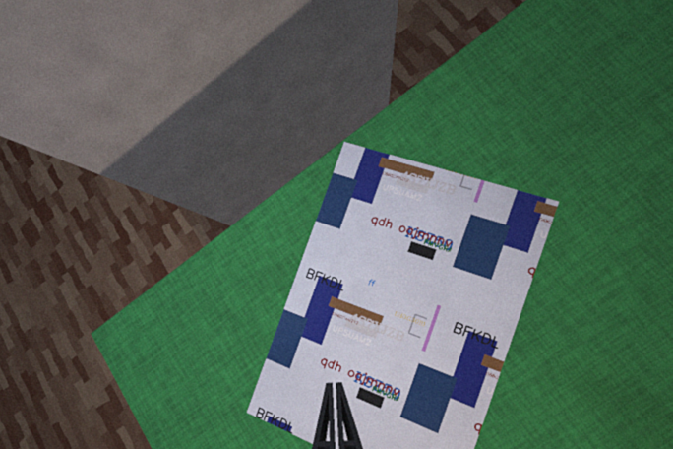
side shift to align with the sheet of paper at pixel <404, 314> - Right by 75 mm
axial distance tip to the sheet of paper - 173 mm
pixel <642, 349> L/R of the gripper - Right
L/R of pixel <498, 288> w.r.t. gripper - Right
